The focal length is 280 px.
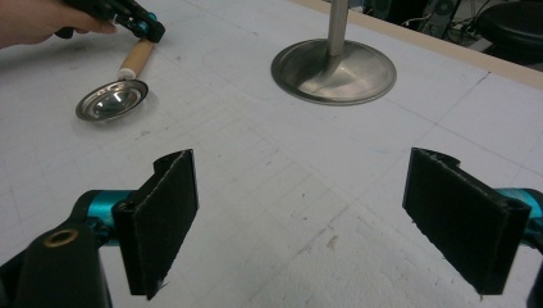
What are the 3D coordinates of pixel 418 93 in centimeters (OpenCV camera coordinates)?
(15.6, -6.4, 29.4)

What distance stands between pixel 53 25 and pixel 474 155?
468mm

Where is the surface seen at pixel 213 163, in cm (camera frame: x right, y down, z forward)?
(-4.9, 0.9, 23.8)

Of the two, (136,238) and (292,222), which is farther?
(292,222)

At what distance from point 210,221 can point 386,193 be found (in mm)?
132

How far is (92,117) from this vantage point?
0.276m

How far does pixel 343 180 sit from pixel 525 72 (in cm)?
27.8

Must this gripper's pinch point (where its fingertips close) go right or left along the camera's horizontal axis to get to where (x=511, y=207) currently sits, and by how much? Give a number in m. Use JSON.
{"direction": "right", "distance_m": 0.047}

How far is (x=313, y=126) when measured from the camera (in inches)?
10.43

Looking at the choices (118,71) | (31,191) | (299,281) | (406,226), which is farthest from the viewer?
(118,71)

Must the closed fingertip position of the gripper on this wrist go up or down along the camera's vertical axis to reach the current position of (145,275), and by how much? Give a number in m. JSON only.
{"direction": "down", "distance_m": 0.023}

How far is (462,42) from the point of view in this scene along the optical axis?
1.572 meters

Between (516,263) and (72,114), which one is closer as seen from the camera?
(516,263)

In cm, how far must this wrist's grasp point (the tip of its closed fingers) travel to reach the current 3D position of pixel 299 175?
11.4

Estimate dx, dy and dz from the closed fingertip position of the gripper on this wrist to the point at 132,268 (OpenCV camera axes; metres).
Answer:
(-0.042, 0.021, -0.045)

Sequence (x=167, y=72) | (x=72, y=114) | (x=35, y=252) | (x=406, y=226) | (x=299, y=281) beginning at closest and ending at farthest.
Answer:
1. (x=35, y=252)
2. (x=299, y=281)
3. (x=406, y=226)
4. (x=72, y=114)
5. (x=167, y=72)

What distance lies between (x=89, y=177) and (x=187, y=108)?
0.366 feet

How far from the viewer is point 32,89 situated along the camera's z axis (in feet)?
1.085

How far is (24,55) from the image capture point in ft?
1.279

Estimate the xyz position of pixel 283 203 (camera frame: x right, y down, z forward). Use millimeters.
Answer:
(9, 37, 208)

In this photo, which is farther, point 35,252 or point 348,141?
point 348,141

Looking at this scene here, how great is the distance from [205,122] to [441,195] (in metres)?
0.228

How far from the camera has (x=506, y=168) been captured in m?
0.221

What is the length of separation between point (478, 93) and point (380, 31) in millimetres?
174

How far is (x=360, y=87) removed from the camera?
0.296 metres

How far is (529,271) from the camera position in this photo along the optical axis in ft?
0.548

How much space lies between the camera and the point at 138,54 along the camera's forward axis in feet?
1.142
